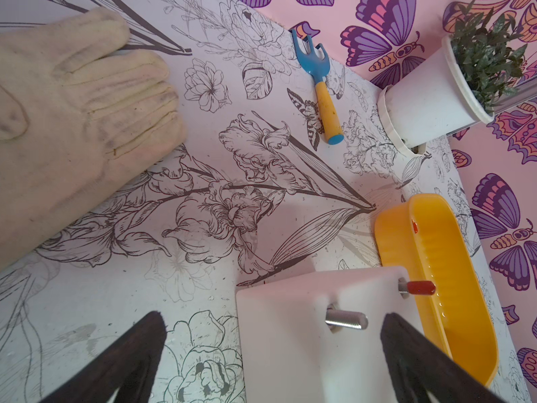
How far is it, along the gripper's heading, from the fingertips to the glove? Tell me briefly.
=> Something like 119 millimeters.
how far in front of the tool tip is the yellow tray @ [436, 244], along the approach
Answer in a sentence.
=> I'd say 264 millimeters.
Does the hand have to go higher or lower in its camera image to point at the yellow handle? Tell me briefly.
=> Up, as the camera sees it.
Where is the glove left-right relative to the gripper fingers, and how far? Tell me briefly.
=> Should be 156 millimeters to the left.
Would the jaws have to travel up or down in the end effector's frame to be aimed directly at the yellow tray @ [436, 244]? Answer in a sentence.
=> The gripper should go down.
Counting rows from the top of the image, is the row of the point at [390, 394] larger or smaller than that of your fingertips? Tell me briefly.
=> The row number is larger for the point at [390, 394].
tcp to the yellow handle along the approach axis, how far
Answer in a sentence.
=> That'd be 313 millimeters.
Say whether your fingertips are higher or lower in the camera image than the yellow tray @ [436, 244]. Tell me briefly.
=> The fingertips are lower in the camera image.
